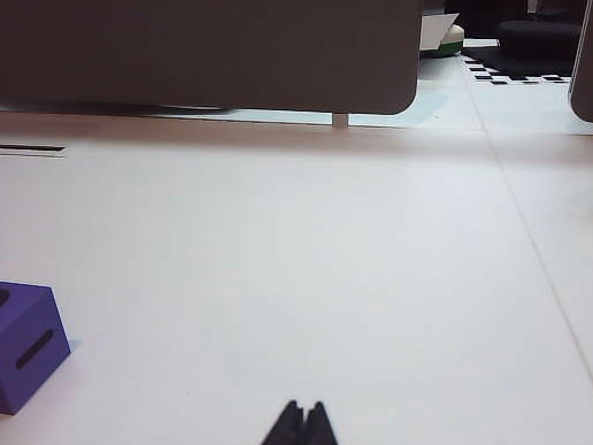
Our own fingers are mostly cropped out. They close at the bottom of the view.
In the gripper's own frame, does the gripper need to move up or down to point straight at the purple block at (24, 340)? To aim directly at the purple block at (24, 340), the end effector must shift, in its own frame, down.
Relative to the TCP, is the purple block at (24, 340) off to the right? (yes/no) No.
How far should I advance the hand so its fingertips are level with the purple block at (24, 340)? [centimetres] Along the gripper's pointing direction, the purple block at (24, 340) lies ahead of the fingertips by 14.4 centimetres.
